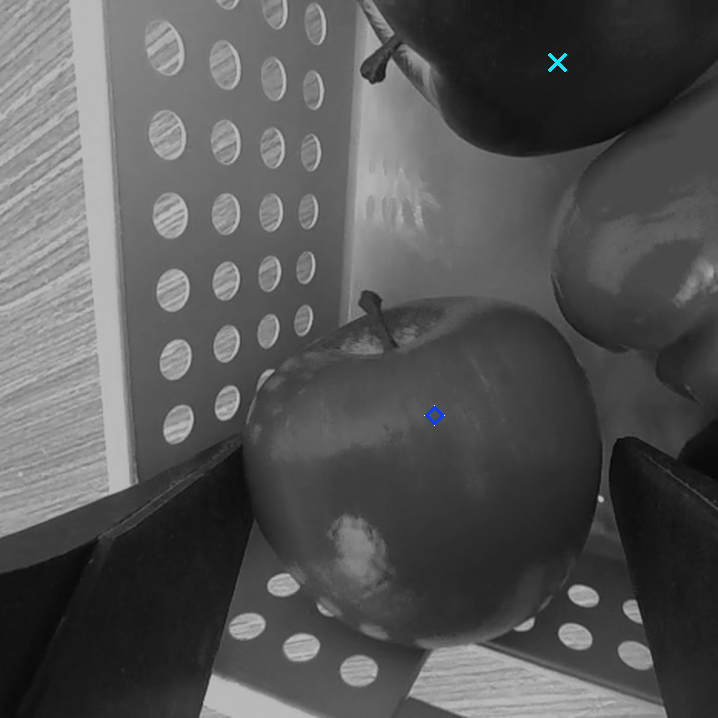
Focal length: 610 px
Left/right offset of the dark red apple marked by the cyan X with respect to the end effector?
right by 2.0 cm
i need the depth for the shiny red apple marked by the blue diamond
~10.4 cm
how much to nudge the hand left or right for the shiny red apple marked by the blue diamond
right by 0.1 cm
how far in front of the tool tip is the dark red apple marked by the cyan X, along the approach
~1.5 cm
